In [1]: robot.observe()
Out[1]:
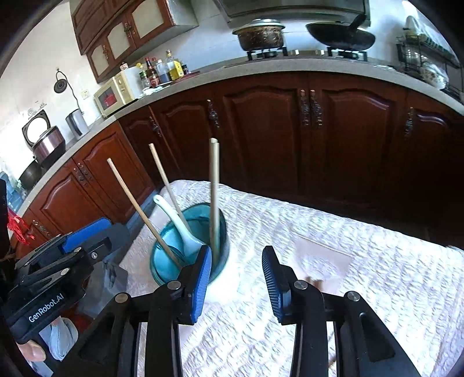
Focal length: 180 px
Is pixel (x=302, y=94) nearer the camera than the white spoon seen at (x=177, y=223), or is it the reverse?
The white spoon seen at (x=177, y=223)
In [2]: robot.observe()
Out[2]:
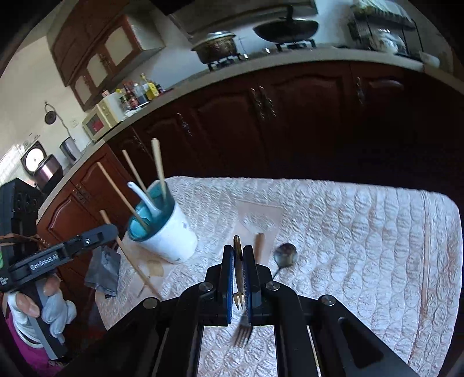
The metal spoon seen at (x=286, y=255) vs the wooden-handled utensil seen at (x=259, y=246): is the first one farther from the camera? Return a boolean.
False
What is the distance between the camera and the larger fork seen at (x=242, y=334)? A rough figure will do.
22 centimetres
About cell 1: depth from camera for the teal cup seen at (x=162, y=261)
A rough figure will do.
24 centimetres
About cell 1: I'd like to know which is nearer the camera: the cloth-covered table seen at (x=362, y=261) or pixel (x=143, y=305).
Pixel (x=143, y=305)
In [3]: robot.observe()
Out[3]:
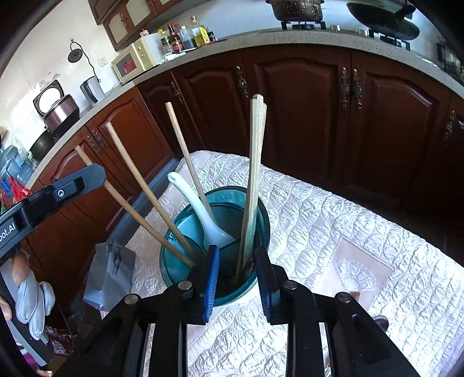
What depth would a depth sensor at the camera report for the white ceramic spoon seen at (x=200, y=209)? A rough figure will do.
20 centimetres
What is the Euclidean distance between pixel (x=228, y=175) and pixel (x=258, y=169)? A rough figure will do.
19 centimetres
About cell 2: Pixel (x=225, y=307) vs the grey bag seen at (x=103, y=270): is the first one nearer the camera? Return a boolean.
True
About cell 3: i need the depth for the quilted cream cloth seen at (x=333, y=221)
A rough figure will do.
22 centimetres
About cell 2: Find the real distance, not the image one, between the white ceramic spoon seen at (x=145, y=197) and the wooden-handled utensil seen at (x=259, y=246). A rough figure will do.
25 centimetres
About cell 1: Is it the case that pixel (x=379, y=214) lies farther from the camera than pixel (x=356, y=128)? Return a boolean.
True
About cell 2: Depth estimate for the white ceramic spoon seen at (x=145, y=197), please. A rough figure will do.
34 centimetres
